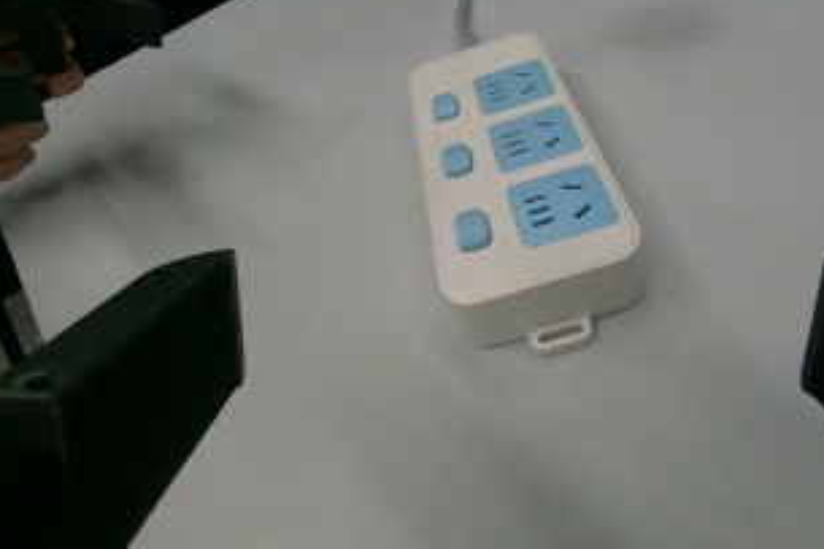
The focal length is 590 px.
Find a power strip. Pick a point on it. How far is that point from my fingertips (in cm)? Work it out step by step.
Where the fingertips would meet: at (507, 258), depth ~ 11.2 cm
Power strip: at (536, 231), depth ~ 20.8 cm
Forward = object depth - fingertip depth = 20.8 - 11.2 = 9.6 cm
Right of the fingertips ~ 1.8 cm
Down from the fingertips ~ -0.4 cm
Total distance = sqrt(forward**2 + right**2 + down**2) = sqrt(9.6**2 + 1.8**2 + (-0.4)**2) = 9.8 cm
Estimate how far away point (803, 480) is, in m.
0.158
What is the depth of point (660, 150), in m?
0.261
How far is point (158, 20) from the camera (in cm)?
33.0
